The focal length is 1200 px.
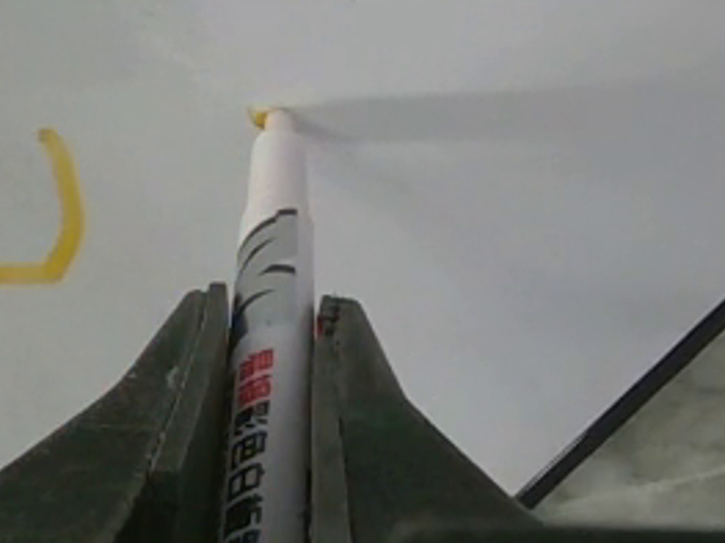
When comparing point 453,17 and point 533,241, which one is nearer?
point 453,17

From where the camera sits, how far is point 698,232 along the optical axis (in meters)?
0.219

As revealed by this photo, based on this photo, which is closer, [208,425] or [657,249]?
[208,425]

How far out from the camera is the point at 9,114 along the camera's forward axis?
0.601 ft

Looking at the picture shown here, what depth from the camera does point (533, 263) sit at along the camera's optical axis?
214mm

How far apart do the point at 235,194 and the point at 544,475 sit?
9.0cm

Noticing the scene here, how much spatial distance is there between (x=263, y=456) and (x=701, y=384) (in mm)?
176

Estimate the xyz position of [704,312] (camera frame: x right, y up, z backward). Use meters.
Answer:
(0.064, -0.007, -0.228)

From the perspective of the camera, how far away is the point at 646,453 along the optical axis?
0.269 m

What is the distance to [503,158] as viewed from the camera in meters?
0.203

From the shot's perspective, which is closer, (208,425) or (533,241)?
(208,425)

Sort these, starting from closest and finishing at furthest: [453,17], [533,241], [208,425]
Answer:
[208,425], [453,17], [533,241]

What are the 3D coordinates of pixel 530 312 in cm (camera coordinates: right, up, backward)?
(3.0, -0.7, -21.9)

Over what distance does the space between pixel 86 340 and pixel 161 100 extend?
0.045 meters

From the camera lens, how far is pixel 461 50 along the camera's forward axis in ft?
0.631

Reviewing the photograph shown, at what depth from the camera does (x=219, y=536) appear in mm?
103

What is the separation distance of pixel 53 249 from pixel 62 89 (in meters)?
0.028

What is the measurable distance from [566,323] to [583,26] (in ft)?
0.186

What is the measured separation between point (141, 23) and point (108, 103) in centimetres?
1.4

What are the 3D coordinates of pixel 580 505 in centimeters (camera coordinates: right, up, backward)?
(4.8, -5.2, -27.3)

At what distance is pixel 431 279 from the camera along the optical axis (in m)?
0.212

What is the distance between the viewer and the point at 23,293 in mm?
198

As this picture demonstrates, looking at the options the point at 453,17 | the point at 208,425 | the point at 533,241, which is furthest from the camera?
the point at 533,241
